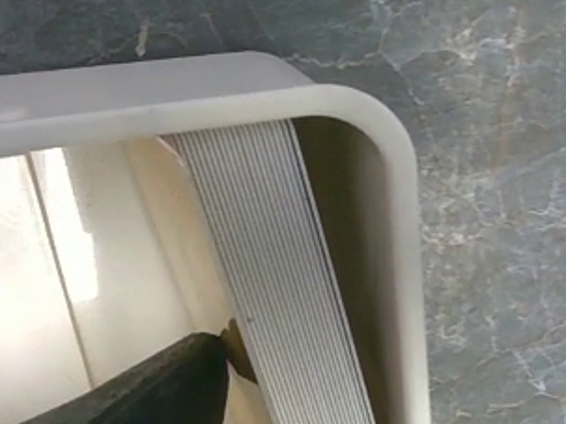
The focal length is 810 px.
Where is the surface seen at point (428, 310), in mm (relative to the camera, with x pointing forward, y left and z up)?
(216, -40, -27)

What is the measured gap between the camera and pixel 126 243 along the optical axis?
0.197 metres

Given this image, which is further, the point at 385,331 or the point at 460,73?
the point at 460,73

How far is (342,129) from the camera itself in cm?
14.4

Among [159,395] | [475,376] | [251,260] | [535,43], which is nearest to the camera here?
[159,395]

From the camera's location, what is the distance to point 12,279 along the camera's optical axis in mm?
197

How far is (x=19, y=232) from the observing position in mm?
193

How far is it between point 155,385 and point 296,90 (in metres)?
0.049

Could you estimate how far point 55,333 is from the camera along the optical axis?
0.203 meters

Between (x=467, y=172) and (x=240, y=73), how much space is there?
0.075 metres

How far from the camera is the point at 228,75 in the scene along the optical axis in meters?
0.152

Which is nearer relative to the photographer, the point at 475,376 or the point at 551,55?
the point at 551,55

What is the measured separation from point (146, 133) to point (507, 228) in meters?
0.114

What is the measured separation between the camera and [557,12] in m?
0.188

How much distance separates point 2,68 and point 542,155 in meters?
0.125

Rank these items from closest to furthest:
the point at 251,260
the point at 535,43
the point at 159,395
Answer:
1. the point at 159,395
2. the point at 251,260
3. the point at 535,43

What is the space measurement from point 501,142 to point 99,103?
0.347 feet

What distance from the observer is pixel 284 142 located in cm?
13.5

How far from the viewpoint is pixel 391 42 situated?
0.616 feet

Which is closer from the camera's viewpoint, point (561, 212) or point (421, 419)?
point (421, 419)

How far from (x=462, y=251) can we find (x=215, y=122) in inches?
3.99

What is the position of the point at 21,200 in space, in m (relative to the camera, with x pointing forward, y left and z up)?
(0.191, 0.054, 0.002)

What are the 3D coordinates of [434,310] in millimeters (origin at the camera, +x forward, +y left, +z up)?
(217, -41, -27)
